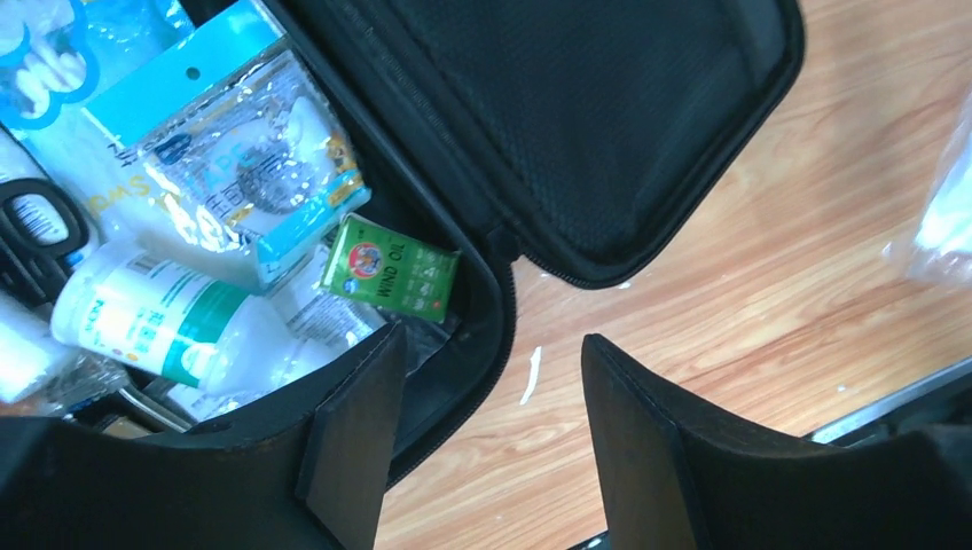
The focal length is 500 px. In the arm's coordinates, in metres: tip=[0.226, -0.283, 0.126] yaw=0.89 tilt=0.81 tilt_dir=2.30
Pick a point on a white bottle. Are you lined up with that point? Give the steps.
White bottle: pixel (143, 309)
Where the gripper would land if lowered vertically: (462, 300)
Gap right in the image ≈ -0.124 m
Gap up in the image ≈ 0.002 m
Image right, in the arm's axes = (cos(yaw), sin(yaw)) = (cos(0.89), sin(0.89)) = (0.629, 0.777)
Image up, in the arm's axes = (-sin(yaw), cos(yaw)) = (-0.777, 0.629)
Move = gap right × image right + gap up × image up = -0.124 × (0.629, 0.777) + 0.002 × (-0.777, 0.629) = (-0.080, -0.095) m
Target = tip + move = (0.226, -0.283) + (-0.080, -0.095) = (0.146, -0.378) m
Distance to move = √((-0.080)² + (-0.095)²) = 0.124 m
Lined up (within 0.02 m)? 0.124 ≥ 0.02, so no
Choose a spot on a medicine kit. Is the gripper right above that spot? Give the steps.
Medicine kit: pixel (291, 166)
Where the gripper would land if lowered vertically: (462, 300)
Gap right in the image ≈ -0.075 m
Gap up in the image ≈ 0.060 m
Image right, in the arm's axes = (cos(yaw), sin(yaw)) = (cos(0.89), sin(0.89)) = (0.629, 0.777)
Image up, in the arm's axes = (-sin(yaw), cos(yaw)) = (-0.777, 0.629)
Move = gap right × image right + gap up × image up = -0.075 × (0.629, 0.777) + 0.060 × (-0.777, 0.629) = (-0.094, -0.021) m
Target = tip + move = (0.226, -0.283) + (-0.094, -0.021) = (0.132, -0.304) m
Distance to move = √((-0.094)² + (-0.021)²) = 0.096 m
Lined up (within 0.02 m)? 0.096 ≥ 0.02, so no
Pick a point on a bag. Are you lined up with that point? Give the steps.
Bag: pixel (551, 120)
Where the gripper would land if lowered vertically: (462, 300)
Gap right in the image ≈ 0.026 m
Gap up in the image ≈ 0.074 m
Image right, in the arm's axes = (cos(yaw), sin(yaw)) = (cos(0.89), sin(0.89)) = (0.629, 0.777)
Image up, in the arm's axes = (-sin(yaw), cos(yaw)) = (-0.777, 0.629)
Move = gap right × image right + gap up × image up = 0.026 × (0.629, 0.777) + 0.074 × (-0.777, 0.629) = (-0.041, 0.067) m
Target = tip + move = (0.226, -0.283) + (-0.041, 0.067) = (0.185, -0.216) m
Distance to move = √((-0.041)² + 0.067²) = 0.079 m
Lined up (within 0.02 m)? 0.079 ≥ 0.02, so no
